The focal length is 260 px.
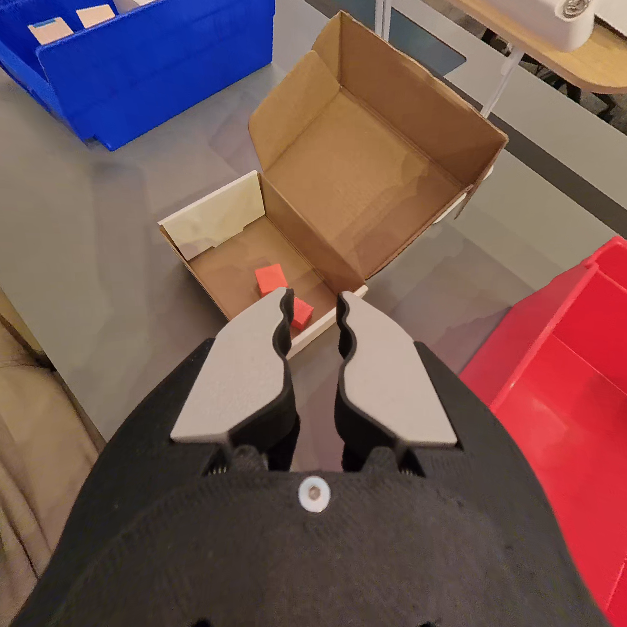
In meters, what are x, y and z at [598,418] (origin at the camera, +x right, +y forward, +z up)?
(0.274, 0.252, -0.101)

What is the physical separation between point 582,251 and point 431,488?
42.2 centimetres

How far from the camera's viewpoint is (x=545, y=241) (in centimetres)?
32.1

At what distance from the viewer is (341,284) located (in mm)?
256

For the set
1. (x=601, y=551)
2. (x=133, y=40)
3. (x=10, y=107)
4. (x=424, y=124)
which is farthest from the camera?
(x=10, y=107)

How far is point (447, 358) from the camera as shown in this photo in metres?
0.264

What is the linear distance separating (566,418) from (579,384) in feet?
0.130

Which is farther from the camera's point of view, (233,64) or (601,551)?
(233,64)

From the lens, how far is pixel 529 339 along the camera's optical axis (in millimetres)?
175

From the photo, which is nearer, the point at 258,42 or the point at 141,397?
the point at 141,397

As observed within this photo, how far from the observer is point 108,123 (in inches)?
11.27

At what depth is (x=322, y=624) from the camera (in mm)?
36

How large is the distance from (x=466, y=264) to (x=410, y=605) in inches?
12.76

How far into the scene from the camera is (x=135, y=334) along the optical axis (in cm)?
24.6

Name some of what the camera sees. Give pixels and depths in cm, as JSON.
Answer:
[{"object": "open cardboard mailer box", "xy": [217, 214], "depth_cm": 25.3}, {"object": "red bin", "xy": [559, 390], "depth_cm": 25.9}, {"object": "wooden table", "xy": [542, 57], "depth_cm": 18.2}, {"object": "blue bin", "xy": [142, 68], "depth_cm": 27.2}]

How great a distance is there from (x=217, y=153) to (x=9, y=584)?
1.381 feet

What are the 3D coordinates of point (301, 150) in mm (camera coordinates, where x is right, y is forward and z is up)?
(-11, 244, 151)

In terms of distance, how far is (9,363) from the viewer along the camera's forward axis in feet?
0.829
